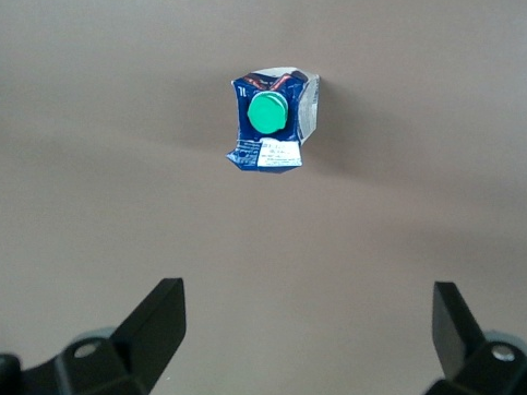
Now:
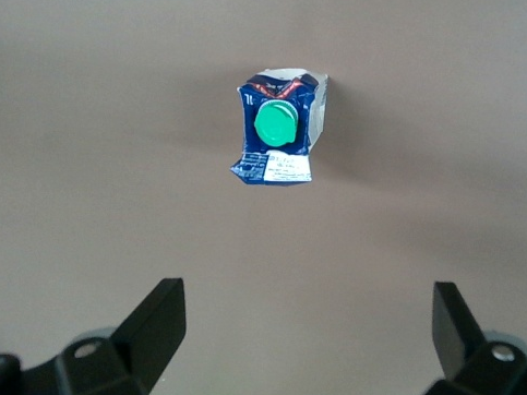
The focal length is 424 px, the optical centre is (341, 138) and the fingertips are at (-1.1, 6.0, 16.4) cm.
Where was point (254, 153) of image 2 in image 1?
[248, 141]
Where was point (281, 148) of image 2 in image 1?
[272, 135]
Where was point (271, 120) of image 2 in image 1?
[262, 109]
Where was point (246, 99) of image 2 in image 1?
[239, 92]
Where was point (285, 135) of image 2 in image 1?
[276, 123]
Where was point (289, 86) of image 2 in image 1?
[280, 80]
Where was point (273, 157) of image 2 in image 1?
[266, 144]
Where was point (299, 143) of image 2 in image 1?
[289, 130]
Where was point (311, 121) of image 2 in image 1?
[302, 115]
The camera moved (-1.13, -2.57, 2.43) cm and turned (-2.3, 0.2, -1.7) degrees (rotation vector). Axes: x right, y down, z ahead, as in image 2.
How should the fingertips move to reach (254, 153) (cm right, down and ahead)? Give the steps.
Match in image 1: (248, 141)
Lens distortion: small
Without the rotation = (248, 141) rotated by (2.3, -0.2, 1.7) degrees = (247, 121)
Parallax in y = 121 - 153 = -32 px
Pixels from centre = 121 - 138 = -17 px
Depth = (focal length * move down - pixels from centre * move ahead) / parallax = (424 * (-2.57) - (-17) * 2.43) / (-32) = (-1089.68 - (-41.31)) / (-32) = -1048.37 / (-32) = 32.8 cm
Right of the camera = (x - centre x) * depth / focal length = (254 - 341) * 32.8 / 424 = -6.7 cm
Down from the camera = (y - centre y) * depth / focal length = (153 - 138) * 32.8 / 424 = 1.2 cm
Offset = (right, down, depth) - fingertips = (-6.7, 1.2, 32.8) - (-1.1, 6.0, 16.4) = (-5.6, -4.8, 16.4) cm
If I closed now, would that point be between the fingertips? no
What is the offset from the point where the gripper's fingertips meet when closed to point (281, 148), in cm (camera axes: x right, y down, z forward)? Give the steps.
Match in image 1: (272, 135)
Lens distortion: small
Without the rotation = (272, 135) rotated by (2.3, -0.2, 1.7) degrees = (271, 116)
Parallax in y = 116 - 148 = -32 px
Pixels from centre = 116 - 138 = -22 px
Depth = (focal length * move down - pixels from centre * move ahead) / parallax = (424 * (-2.57) - (-22) * 2.43) / (-32) = (-1089.68 - (-53.46)) / (-32) = -1036.22 / (-32) = 32.4 cm
Right of the camera = (x - centre x) * depth / focal length = (281 - 341) * 32.4 / 424 = -4.6 cm
Down from the camera = (y - centre y) * depth / focal length = (148 - 138) * 32.4 / 424 = 0.8 cm
Offset = (right, down, depth) - fingertips = (-4.6, 0.8, 32.4) - (-1.1, 6.0, 16.4) = (-3.5, -5.2, 16.0) cm
If I closed now, would that point be between the fingertips? no
